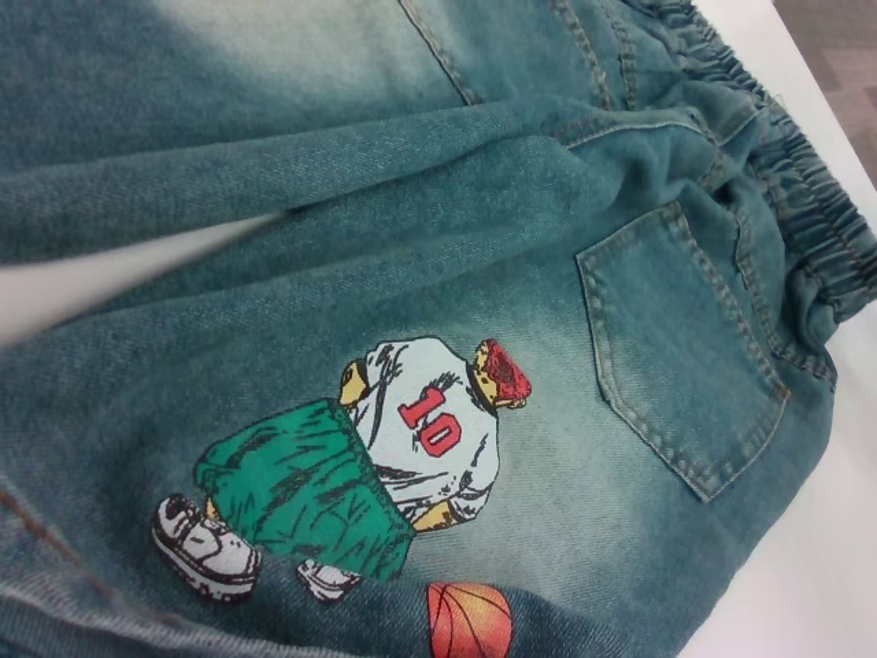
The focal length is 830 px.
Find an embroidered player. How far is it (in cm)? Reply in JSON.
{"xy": [330, 483], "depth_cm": 22.0}
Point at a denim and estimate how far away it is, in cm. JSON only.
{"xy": [562, 178], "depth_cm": 30.0}
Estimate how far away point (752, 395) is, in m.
0.395
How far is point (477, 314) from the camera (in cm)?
28.9
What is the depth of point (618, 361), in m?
0.336
